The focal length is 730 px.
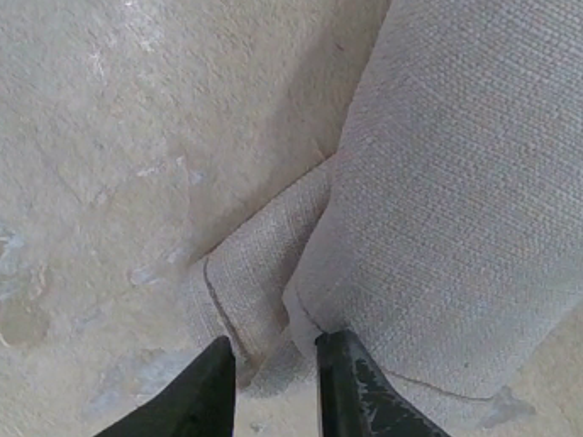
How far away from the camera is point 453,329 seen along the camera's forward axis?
145 mm

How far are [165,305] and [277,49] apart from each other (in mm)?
69

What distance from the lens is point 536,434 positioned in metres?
0.203

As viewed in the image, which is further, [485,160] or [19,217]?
[19,217]

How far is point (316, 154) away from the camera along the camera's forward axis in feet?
0.519

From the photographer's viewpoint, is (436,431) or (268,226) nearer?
(436,431)

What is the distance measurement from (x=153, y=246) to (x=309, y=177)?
41 mm

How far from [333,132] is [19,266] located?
0.079 meters

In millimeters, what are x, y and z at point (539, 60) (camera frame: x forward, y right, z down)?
(116, 40, -26)

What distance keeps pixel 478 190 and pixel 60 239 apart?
9.5 centimetres

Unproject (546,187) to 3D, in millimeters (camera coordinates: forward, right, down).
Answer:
(127, 45, -6)

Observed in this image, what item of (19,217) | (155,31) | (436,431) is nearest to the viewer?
(436,431)

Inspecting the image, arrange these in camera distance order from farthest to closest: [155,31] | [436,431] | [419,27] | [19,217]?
[19,217] → [155,31] → [419,27] → [436,431]

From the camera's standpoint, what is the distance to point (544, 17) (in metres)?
0.112

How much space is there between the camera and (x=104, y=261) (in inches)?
6.73

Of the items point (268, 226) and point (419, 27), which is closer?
point (419, 27)

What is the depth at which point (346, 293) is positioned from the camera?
14.4 centimetres

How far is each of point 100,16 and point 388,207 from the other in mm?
67

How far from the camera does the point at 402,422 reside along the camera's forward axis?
98mm

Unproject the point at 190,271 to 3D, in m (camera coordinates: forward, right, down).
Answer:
(0.173, -0.023, 0.013)

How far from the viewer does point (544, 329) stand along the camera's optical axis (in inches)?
5.97

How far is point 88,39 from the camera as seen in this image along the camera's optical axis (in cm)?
14.5
